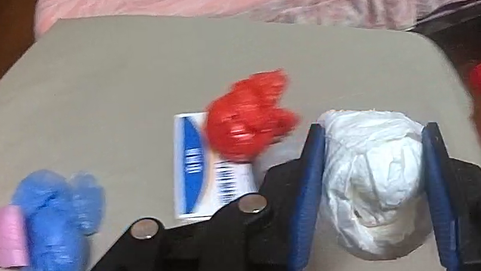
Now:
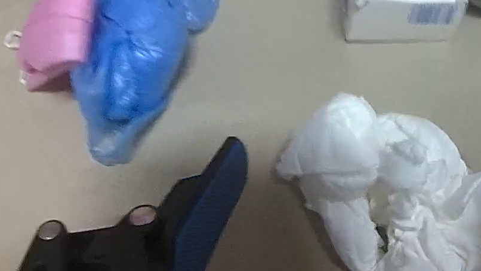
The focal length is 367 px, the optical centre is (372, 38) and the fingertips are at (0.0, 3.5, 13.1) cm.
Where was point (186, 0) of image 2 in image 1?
[81, 213]
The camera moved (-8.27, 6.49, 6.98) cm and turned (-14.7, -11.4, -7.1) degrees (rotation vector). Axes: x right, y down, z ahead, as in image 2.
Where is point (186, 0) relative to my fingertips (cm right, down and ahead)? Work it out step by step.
Same point in image 1: (81, 213)
Lens distortion: too large to triangulate
Depth ≈ 16.4 cm
Right of the camera ≈ -9.2 cm
Down from the camera ≈ -1.9 cm
From the fingertips = (right, down, depth) − fingertips = (-9.2, -1.9, 16.4) − (0.0, 3.5, 13.1) = (-9.2, -5.4, 3.3) cm
Would closing now pinch that exact spot? no
